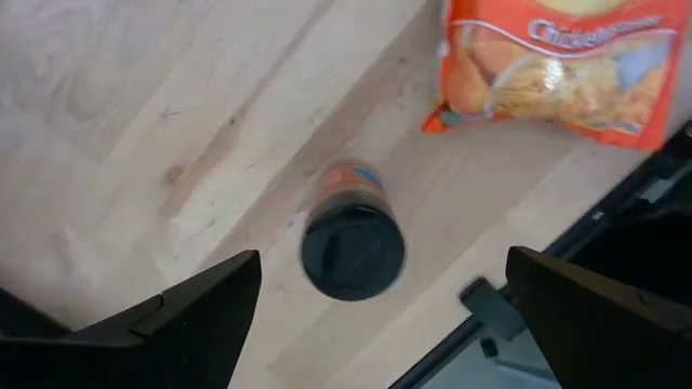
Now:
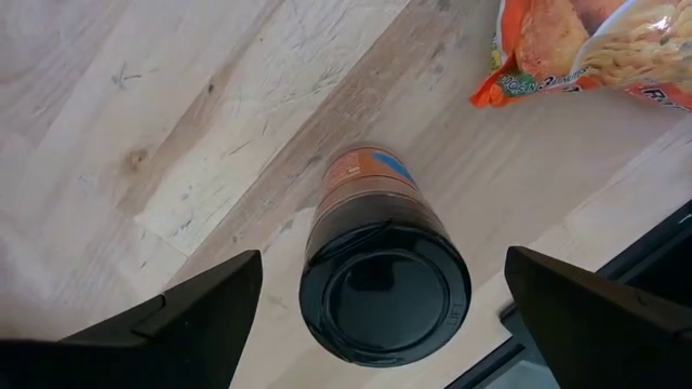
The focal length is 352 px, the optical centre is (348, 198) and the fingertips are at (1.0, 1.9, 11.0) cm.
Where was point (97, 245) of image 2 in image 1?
[140, 243]
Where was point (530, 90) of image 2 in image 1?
[459, 121]
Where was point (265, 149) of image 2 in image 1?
[272, 166]
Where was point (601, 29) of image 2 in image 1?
[499, 83]
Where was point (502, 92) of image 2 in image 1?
[440, 123]
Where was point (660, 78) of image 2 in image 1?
[546, 113]
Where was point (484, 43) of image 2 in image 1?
[432, 88]
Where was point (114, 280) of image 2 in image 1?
[151, 271]
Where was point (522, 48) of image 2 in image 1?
[449, 94]
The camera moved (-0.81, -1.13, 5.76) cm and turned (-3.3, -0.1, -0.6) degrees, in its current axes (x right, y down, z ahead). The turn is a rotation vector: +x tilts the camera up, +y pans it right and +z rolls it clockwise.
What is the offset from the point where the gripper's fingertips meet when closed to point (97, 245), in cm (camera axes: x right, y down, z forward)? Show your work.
In image 1: (140, 243)
Lens distortion: small
With the camera's turn undone = (140, 243) rotated by (3.3, 0.1, 0.6) degrees = (142, 220)
Parallax in x = 142 − 97 = 45 px
Pixels from centre = 142 − 348 = -206 px
Depth = (focal length × move right − pixels from centre × move ahead) / parallax = (352 × (-0.81) − (-206) × 5.76) / 45 = (-285.12 − (-1186.56)) / 45 = 901.44 / 45 = 20.0 cm
Right of the camera ≈ -14.4 cm
Down from the camera ≈ 2.8 cm
Offset = (right, down, depth) − fingertips = (-14.4, 2.8, 20.0) − (1.0, 1.9, 11.0) = (-15.4, 0.9, 9.0) cm
Between the fingers? no
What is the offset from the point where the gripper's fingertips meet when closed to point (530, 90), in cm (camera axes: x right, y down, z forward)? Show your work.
In image 1: (459, 121)
Lens distortion: small
With the camera's turn undone = (459, 121) rotated by (3.3, 0.1, 0.6) degrees = (462, 101)
Parallax in x = 462 − 530 = -68 px
Pixels from centre = 462 − 348 = 114 px
Depth = (focal length × move right − pixels from centre × move ahead) / parallax = (352 × (-0.81) − 114 × 5.76) / (-68) = (-285.12 − 656.64) / (-68) = -941.76 / (-68) = 13.8 cm
Right of the camera = (x − centre x) × depth / focal length = (530 − 348) × 13.8 / 352 = 7.1 cm
Down from the camera = (y − centre y) × depth / focal length = (90 − 198) × 13.8 / 352 = -4.2 cm
Offset = (right, down, depth) − fingertips = (7.1, -4.2, 13.8) − (1.0, 1.9, 11.0) = (6.1, -6.1, 2.8) cm
Between the fingers? no
